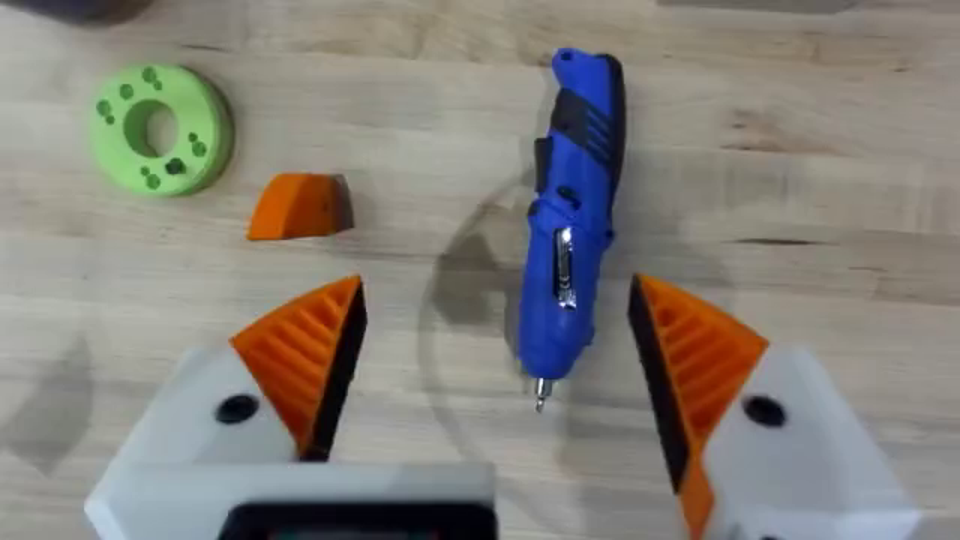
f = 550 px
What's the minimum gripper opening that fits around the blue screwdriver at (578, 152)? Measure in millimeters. Maybe 52 mm.
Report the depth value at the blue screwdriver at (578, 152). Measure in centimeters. 32.6 cm, roughly.
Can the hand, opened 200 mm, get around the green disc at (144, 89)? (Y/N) Y.
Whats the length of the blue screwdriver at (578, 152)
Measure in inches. I'd say 8.4 in.
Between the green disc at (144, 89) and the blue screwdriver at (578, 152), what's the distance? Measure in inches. roughly 11.1 in
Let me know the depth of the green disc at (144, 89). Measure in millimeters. About 356 mm from the camera.
